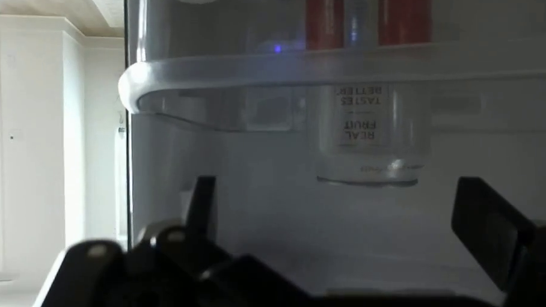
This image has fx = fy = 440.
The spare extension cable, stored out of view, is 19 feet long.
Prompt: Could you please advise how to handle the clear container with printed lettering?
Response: Grip it gently and keep it steady.

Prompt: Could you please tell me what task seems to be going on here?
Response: The gripper seems to be reaching into a fridge-like space, perhaps to pick up or put away an item.

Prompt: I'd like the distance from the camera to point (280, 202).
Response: Estimated at 302 millimeters.

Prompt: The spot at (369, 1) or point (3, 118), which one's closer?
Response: Pretty sure it's the spot at (369, 1).

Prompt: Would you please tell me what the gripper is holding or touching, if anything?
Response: It doesn't appear to be holding anything.

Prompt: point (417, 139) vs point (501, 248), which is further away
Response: Point (417, 139) is the farther one.

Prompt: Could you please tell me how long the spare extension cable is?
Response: The spare extension cable is 19 feet long.

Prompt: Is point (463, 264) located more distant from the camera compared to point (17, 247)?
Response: No

